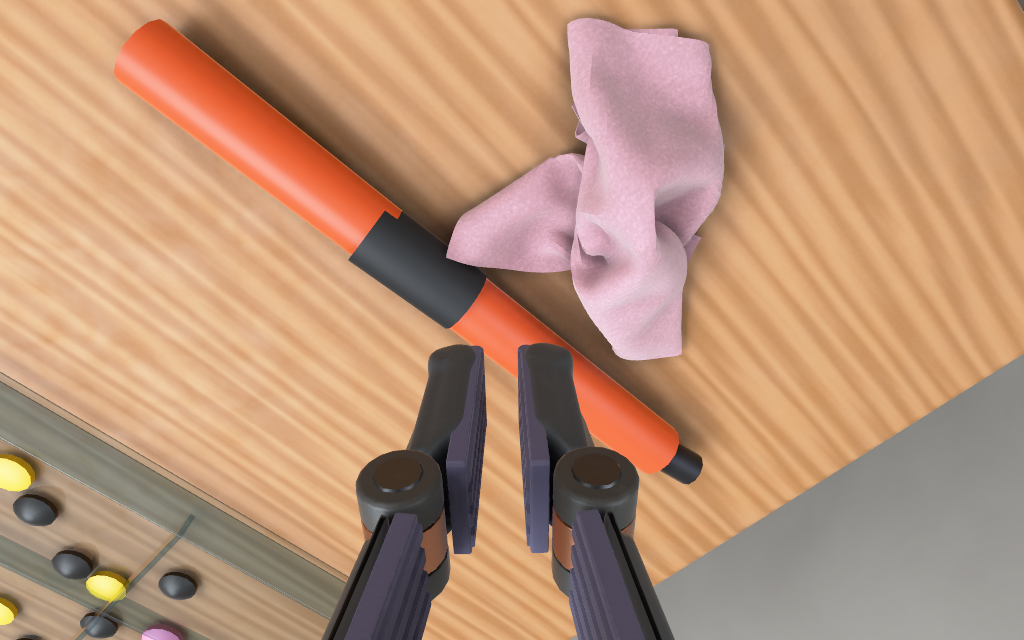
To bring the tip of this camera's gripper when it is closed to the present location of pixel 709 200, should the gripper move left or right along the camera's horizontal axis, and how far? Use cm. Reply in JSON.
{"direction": "right", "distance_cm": 12.8}

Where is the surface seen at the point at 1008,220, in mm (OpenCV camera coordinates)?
(347, -70, 397)

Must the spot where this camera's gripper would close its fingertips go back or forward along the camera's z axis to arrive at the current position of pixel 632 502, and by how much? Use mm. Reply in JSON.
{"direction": "back", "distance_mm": 39}

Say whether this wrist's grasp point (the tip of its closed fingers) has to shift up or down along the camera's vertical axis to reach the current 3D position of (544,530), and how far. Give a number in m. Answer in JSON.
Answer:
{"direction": "down", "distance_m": 0.018}

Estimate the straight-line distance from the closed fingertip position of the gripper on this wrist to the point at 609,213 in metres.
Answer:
0.219

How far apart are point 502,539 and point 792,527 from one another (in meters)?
0.710

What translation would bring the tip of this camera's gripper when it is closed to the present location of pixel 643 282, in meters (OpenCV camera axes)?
(0.082, -0.046, 0.208)

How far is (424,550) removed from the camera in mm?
95

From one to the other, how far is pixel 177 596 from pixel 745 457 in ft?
1.812

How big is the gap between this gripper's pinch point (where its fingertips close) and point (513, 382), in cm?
32.5

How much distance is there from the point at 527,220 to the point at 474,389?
276 mm

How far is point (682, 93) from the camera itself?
1.137 feet

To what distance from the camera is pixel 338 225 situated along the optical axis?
35.2 cm

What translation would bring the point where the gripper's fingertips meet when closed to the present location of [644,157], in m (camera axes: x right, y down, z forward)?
(0.077, -0.114, 0.183)

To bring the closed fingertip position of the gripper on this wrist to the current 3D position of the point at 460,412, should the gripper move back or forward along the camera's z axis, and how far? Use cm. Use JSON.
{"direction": "back", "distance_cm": 1.9}

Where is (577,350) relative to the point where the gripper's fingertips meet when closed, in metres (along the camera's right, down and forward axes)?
(0.054, 0.001, 0.310)

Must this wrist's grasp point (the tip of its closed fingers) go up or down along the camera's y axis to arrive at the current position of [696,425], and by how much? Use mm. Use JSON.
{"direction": "down", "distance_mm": 65}

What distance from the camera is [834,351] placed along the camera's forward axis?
445 mm

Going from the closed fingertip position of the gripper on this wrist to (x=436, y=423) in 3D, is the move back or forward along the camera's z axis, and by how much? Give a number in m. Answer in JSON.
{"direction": "back", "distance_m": 0.022}

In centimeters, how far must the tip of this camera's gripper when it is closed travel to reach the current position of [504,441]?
36.0
